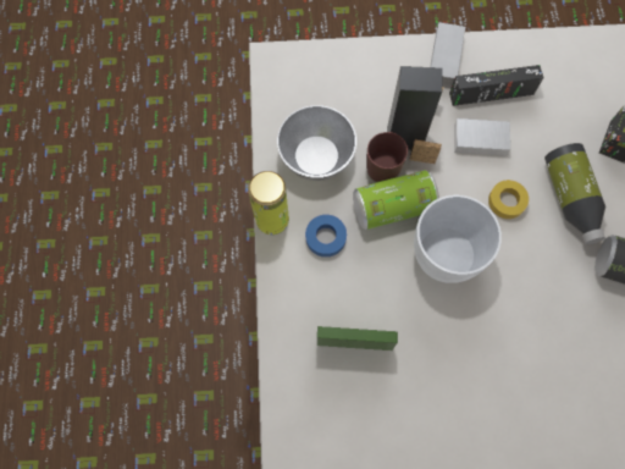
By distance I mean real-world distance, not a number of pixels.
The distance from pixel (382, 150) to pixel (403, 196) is 5 inches.
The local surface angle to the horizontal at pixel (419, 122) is 90 degrees.
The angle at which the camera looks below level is 71 degrees.
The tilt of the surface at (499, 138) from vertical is 90 degrees.
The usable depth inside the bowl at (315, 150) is 2 inches.
